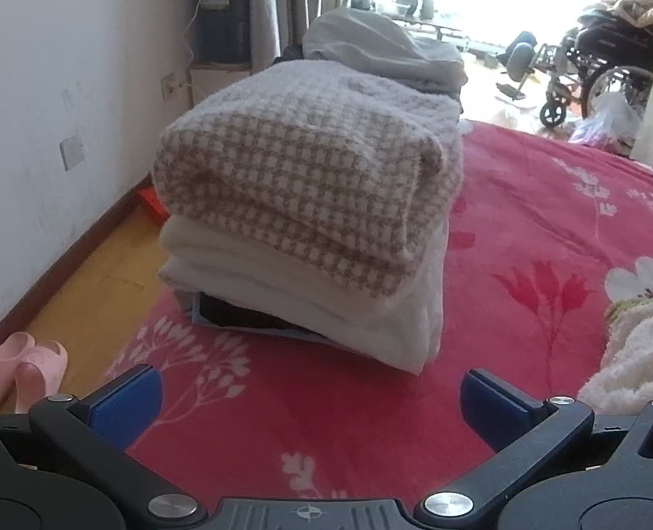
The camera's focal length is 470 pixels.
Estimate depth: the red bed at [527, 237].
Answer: 611 mm.
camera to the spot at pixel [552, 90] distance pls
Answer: 2083 mm.
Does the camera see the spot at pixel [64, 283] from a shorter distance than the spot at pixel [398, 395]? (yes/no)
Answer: No.
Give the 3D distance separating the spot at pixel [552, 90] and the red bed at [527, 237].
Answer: 1916 mm.
